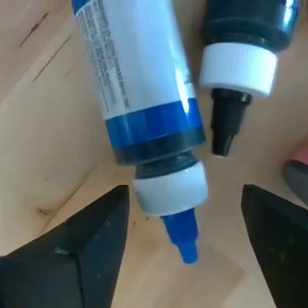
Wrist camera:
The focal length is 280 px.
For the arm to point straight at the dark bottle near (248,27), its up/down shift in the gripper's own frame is 6.3 cm up.
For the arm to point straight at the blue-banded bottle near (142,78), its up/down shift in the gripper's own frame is 4.7 cm up.
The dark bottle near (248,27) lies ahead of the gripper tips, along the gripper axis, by 1.1 cm.
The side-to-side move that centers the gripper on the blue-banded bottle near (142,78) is 1.8 cm left.
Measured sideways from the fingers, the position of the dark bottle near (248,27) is 1.8 cm right.
